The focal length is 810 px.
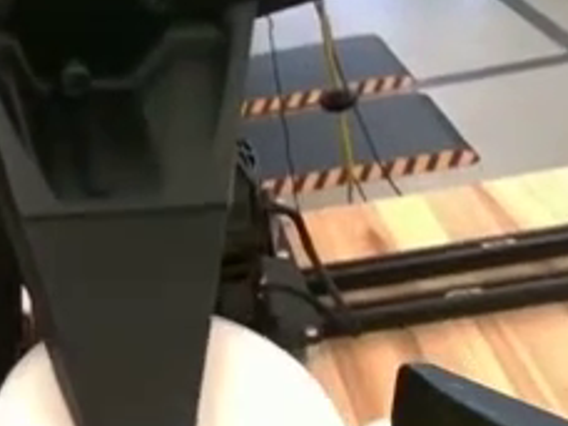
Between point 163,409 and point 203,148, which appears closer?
point 163,409

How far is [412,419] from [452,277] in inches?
24.95

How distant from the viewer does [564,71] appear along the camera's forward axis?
3.004 m

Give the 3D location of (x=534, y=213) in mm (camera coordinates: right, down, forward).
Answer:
(220, 2, 823)

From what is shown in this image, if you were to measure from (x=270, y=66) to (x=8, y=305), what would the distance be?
2974 millimetres

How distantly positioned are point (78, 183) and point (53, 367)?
26 mm

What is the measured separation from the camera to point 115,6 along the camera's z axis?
123mm

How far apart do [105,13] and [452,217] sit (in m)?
0.724

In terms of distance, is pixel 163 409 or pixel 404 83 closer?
pixel 163 409

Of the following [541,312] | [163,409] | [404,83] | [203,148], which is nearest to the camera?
[163,409]

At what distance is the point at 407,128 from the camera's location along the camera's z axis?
9.009 feet

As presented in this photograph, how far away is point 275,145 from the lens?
2.637 metres

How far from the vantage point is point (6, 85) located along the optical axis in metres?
0.111

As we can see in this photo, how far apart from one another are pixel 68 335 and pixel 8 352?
0.101 metres

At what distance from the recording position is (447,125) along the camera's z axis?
9.011ft

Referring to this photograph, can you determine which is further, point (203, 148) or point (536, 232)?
point (536, 232)

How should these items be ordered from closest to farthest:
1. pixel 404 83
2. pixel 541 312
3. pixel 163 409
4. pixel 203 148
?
pixel 163 409, pixel 203 148, pixel 541 312, pixel 404 83

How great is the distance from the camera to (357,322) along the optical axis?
68.8 cm

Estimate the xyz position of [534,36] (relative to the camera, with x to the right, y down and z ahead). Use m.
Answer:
(0.864, -0.633, 3.269)

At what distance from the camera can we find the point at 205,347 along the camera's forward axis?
0.321ft

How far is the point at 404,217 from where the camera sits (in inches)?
32.58

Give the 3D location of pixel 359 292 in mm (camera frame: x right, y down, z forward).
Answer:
(59, 69, 720)

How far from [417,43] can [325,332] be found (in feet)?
9.043
